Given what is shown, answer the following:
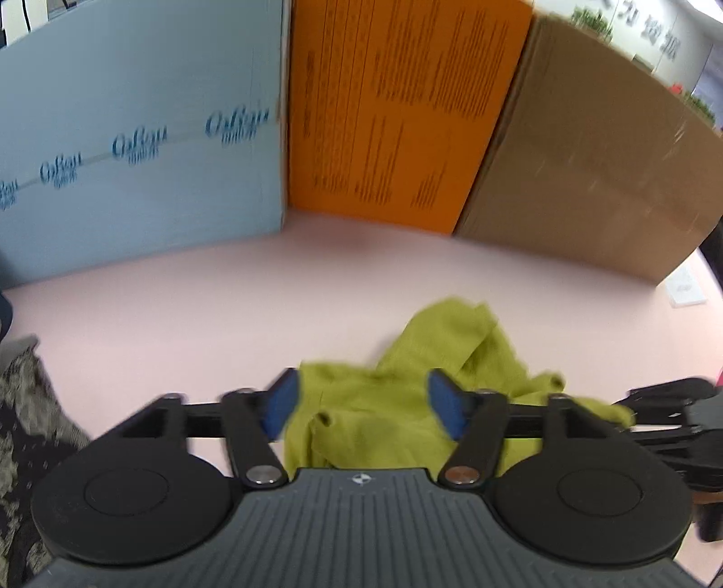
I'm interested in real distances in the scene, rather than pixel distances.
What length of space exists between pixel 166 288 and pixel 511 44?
0.415 m

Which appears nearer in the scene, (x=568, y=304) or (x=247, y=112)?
(x=247, y=112)

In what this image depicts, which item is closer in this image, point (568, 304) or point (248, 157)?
point (248, 157)

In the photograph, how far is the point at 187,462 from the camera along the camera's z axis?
5.9 centimetres

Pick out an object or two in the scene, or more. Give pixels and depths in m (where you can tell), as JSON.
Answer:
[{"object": "blue foam board", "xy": [135, 135]}, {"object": "brown cardboard box", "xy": [587, 172], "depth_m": 0.290}, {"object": "orange board", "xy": [397, 112], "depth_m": 0.279}, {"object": "garment", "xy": [406, 397], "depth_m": 0.244}]

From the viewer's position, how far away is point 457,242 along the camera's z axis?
1.312 feet

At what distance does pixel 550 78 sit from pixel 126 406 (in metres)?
0.491

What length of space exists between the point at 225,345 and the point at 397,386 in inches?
6.60

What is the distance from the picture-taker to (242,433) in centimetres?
7.6

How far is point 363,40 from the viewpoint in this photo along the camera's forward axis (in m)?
0.218

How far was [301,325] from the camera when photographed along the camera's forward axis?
0.320m

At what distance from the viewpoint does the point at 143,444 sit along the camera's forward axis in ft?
0.201

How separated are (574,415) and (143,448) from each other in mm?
116

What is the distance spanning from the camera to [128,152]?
0.213 metres

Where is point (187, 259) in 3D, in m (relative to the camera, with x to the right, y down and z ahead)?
(-0.200, -0.050, 0.339)

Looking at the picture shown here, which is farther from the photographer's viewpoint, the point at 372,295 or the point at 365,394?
the point at 372,295

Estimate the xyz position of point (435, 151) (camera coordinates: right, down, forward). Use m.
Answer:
(0.072, -0.154, 0.313)

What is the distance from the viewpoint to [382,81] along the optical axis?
252 millimetres
